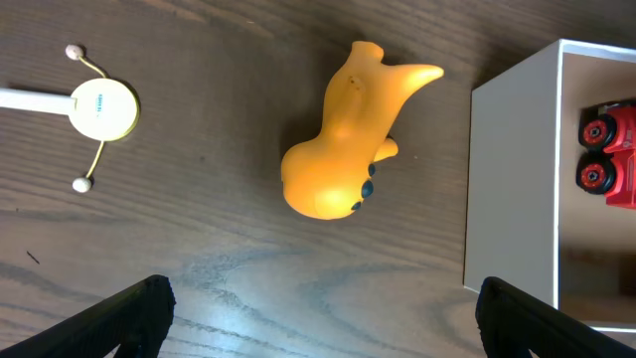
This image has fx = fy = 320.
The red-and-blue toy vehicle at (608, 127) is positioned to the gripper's right.
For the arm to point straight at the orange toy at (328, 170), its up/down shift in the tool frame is 2.0cm down.
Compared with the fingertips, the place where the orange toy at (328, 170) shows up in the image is higher.
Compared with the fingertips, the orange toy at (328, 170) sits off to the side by 0.6cm right.
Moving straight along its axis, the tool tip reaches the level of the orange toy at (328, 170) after 13.1cm.
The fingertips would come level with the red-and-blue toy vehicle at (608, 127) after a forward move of 21.1cm.
